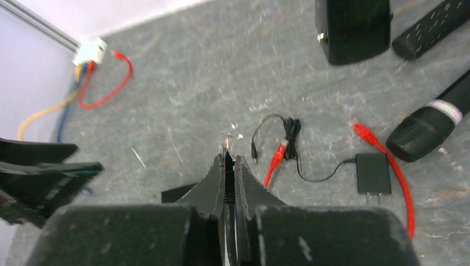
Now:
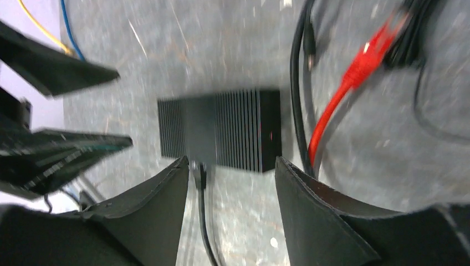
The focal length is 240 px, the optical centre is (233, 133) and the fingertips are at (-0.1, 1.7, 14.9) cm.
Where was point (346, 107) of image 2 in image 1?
[274, 179]
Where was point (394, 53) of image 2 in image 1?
[286, 154]
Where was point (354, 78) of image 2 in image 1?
[274, 164]
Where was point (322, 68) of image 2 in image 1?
[260, 164]
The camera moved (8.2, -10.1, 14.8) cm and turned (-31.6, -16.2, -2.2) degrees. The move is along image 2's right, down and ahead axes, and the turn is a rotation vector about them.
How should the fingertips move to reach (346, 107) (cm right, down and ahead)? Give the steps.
Match in image 1: (274, 179)
Lens distortion: small
Without the rotation = (274, 179) rotated by (31.6, 16.2, 2.2) degrees = (356, 42)
Disparity in y = 42 - 107 = -65 px
Pixels from centre = 42 - 133 = -91 px
Depth = (focal length * move down - pixels from centre * move ahead) / disparity = (240 * (-10.1) - (-91) * 14.8) / (-65) = (-2424 - (-1346.8)) / (-65) = -1077.2 / (-65) = 16.6 cm
Right of the camera = (x - centre x) * depth / focal length = (346 - 233) * 16.6 / 240 = 7.8 cm
Down from the camera = (y - centre y) * depth / focal length = (107 - 133) * 16.6 / 240 = -1.8 cm
Offset = (right, down, depth) - fingertips = (7.8, -1.8, 16.6) - (-0.1, 1.7, 14.9) = (7.9, -3.5, 1.7) cm
Between the fingers? no
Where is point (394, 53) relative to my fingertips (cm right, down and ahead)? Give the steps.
Match in image 1: (286, 154)
Lens distortion: small
Without the rotation = (286, 154) rotated by (31.6, 16.2, 2.2) degrees = (380, 10)
Disparity in y = 10 - 53 = -43 px
Pixels from centre = 10 - 133 = -123 px
Depth = (focal length * move down - pixels from centre * move ahead) / disparity = (240 * (-10.1) - (-123) * 14.8) / (-43) = (-2424 - (-1820.4)) / (-43) = -603.6 / (-43) = 14.0 cm
Right of the camera ~ 9.5 cm
Down from the camera ~ -4.8 cm
Offset = (right, down, depth) - fingertips = (9.5, -4.8, 14.0) - (-0.1, 1.7, 14.9) = (9.6, -6.5, -0.9) cm
Between the fingers? no
